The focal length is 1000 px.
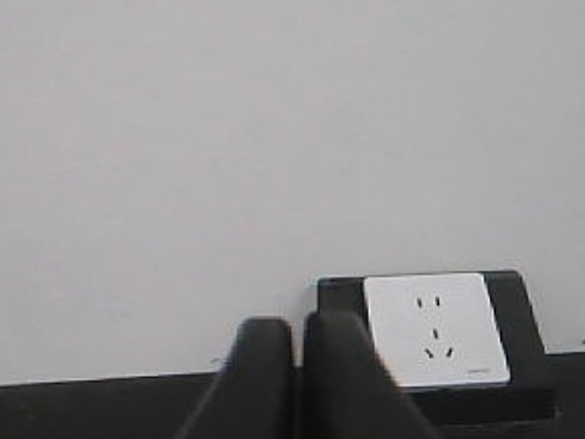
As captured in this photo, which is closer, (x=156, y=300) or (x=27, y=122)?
(x=27, y=122)

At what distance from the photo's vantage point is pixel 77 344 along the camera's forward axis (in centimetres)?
73.4

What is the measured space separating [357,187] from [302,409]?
61.3cm

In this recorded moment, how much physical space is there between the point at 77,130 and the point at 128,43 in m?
0.070

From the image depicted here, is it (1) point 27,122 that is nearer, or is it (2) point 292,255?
(1) point 27,122

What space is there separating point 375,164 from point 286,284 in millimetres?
110

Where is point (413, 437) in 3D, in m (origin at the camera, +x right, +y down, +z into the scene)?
(0.011, 0.019, 0.089)

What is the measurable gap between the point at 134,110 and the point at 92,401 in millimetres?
206

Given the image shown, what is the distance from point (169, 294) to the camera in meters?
0.727

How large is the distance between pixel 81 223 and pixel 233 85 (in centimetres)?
14.5

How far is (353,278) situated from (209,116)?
15.7 centimetres

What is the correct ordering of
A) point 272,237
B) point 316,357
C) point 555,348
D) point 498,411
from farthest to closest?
point 555,348 > point 272,237 > point 498,411 > point 316,357

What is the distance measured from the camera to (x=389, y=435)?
0.290 feet

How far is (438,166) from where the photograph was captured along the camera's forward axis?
2.335ft

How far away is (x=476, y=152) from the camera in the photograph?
710 mm

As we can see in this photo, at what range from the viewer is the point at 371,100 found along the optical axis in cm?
69.0

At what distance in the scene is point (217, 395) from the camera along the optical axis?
0.315ft

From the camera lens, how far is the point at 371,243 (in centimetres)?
72.7

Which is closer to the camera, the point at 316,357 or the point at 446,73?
the point at 316,357

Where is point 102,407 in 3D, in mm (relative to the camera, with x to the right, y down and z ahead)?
(-131, 129, 703)

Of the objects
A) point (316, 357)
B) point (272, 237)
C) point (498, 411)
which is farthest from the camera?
point (272, 237)

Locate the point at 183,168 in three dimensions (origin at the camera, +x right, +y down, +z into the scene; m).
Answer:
(-0.076, -0.035, 0.696)

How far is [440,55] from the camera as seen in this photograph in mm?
683
